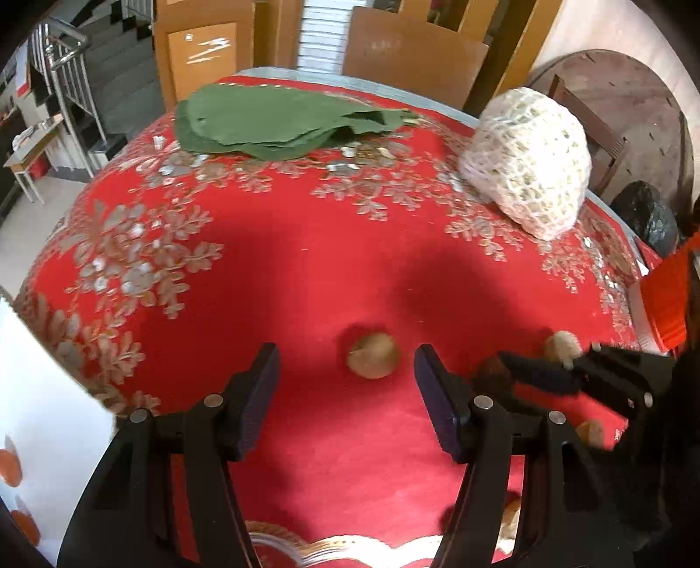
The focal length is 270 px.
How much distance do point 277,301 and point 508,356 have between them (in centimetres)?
14.1

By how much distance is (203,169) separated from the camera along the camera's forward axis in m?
0.192

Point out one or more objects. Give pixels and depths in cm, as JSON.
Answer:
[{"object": "red tablecloth", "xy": [306, 271], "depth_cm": 16.2}, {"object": "small round greenish-brown fruit", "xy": [373, 361], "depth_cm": 12.2}]

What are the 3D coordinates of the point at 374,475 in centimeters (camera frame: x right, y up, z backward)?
(1.4, -9.7, -11.3)

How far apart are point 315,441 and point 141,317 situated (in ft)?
0.407

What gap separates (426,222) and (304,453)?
0.583 ft

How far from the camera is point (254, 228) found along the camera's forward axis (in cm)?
17.1

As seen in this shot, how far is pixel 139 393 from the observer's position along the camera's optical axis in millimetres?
108

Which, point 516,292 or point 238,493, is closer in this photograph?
point 238,493

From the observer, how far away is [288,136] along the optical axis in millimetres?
201

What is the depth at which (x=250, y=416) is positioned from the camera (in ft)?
0.246

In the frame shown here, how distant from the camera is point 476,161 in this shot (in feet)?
0.694

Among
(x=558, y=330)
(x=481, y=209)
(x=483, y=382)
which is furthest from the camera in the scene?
(x=481, y=209)

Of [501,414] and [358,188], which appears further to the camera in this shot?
[358,188]

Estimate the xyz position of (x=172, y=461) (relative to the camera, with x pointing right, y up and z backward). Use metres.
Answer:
(-0.091, -0.092, -0.096)

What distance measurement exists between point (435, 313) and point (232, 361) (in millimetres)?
123

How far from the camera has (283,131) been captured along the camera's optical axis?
202mm

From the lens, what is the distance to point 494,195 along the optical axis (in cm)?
20.6
